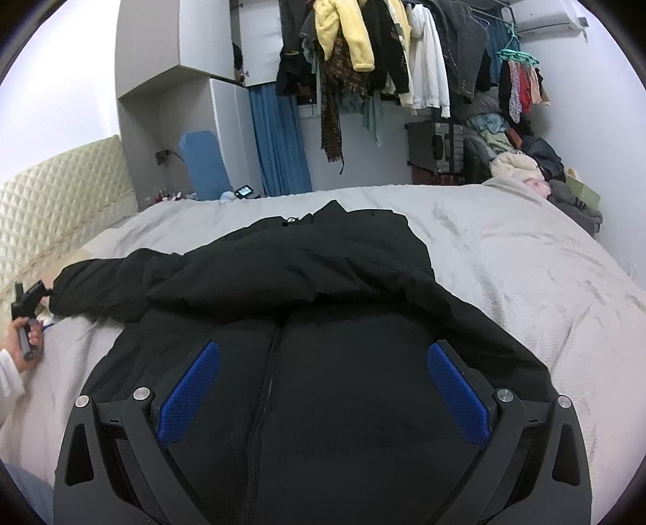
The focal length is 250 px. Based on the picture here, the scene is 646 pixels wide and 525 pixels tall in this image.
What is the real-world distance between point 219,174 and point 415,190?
3.389ft

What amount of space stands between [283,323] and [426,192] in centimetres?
73.2

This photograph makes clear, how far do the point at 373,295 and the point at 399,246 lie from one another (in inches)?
3.31

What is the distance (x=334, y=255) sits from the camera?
0.286 metres

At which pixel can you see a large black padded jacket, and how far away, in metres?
(323, 306), 0.290 metres

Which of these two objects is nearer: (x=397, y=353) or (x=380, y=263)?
(x=397, y=353)

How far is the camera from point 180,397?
7.1cm

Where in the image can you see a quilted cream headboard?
(60,194)

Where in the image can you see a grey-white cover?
(525, 258)

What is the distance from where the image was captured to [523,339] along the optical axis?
23.7cm

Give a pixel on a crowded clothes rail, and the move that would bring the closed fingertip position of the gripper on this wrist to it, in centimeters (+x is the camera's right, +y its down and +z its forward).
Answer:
[384, 60], offset (31.5, -108.3, 75.4)

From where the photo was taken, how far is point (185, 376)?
0.261ft

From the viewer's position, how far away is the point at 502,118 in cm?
126.6

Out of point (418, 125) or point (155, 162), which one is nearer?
point (155, 162)

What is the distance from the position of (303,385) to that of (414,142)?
2.227 m

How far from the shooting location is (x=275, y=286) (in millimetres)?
282

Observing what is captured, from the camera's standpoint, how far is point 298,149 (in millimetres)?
1997

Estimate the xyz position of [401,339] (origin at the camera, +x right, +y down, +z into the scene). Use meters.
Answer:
(0.083, 0.072, 0.241)

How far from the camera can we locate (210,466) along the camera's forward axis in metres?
0.128

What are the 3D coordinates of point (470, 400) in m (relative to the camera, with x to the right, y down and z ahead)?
(0.052, 0.045, 0.066)

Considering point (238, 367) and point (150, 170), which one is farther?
point (150, 170)
